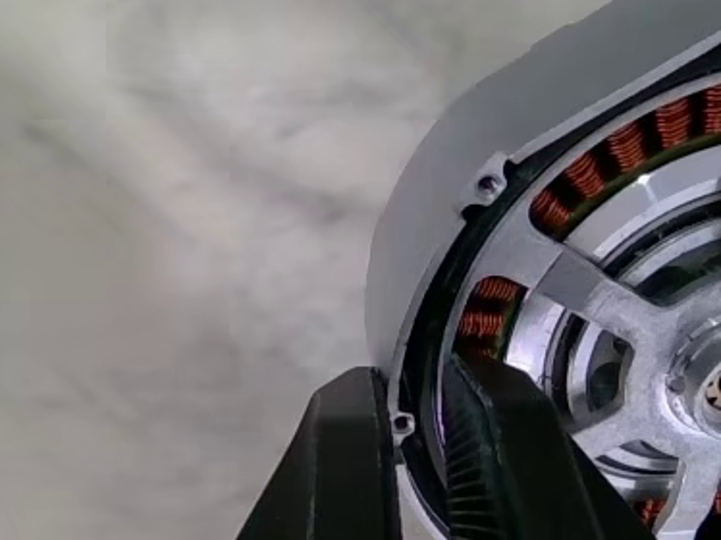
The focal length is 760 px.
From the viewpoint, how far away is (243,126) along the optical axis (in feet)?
0.505

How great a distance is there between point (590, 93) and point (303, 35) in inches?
3.05

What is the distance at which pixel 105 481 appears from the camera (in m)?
0.166

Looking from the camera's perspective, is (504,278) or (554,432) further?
(504,278)

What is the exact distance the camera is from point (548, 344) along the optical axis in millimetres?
102

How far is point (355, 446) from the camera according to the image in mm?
75

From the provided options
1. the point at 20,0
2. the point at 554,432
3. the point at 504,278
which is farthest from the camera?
the point at 20,0

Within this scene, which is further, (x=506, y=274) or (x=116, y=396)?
(x=116, y=396)

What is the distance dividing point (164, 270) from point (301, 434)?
0.091 m

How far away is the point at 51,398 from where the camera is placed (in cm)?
16.0

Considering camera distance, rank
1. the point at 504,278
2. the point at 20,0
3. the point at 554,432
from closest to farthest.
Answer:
the point at 554,432 → the point at 504,278 → the point at 20,0

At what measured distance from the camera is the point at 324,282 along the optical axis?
0.543ft

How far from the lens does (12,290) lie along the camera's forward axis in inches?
5.99

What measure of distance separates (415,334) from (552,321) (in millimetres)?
19

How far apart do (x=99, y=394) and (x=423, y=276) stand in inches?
3.92

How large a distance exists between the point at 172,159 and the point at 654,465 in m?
0.104

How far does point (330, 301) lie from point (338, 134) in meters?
0.036

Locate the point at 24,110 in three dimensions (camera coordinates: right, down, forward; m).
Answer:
(-0.065, -0.030, 0.147)

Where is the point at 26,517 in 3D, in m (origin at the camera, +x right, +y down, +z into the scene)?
(-0.075, 0.055, 0.164)

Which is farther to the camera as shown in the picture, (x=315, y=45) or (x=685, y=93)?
(x=315, y=45)

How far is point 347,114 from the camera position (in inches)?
6.21

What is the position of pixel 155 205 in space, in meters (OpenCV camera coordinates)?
(-0.041, -0.013, 0.153)

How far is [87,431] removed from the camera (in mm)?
163
